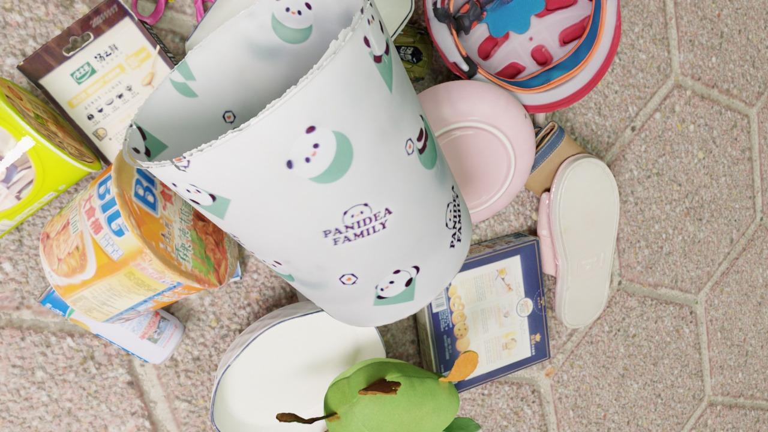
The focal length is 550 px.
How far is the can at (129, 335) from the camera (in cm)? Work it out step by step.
Edge pixels: (49, 286), (173, 352)
True size ≈ 14.3 cm
Size in the image = sqrt((173 - 49)^2 + (352 - 286)^2) = 140 px
Distance from the camera = focal length * true size / size in the image = 550 * 14.3 / 140 = 56.2 cm
